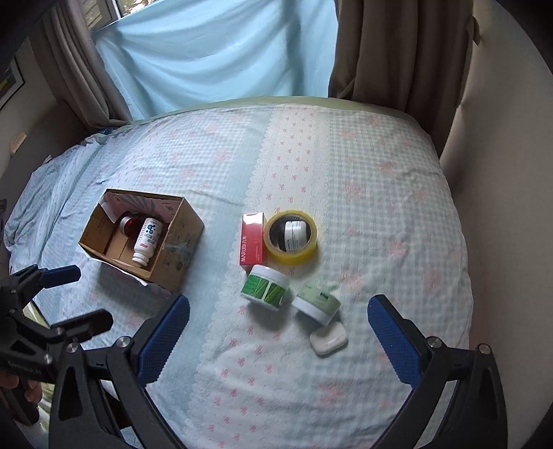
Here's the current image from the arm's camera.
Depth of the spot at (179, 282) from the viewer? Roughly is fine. Along the camera's viewing axis, the spot at (179, 282) is 38 centimeters out.
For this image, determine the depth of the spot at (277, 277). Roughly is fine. The distance from the camera to the spot at (277, 277) is 32 centimeters.
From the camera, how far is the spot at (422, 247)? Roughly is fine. From the viewpoint of this photo, the spot at (422, 247) is 34 centimeters away.
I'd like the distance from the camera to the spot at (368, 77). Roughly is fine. In camera coordinates, the spot at (368, 77) has a depth of 51 centimeters.
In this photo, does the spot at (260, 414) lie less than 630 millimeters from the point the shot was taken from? yep
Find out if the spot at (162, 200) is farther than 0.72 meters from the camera nope
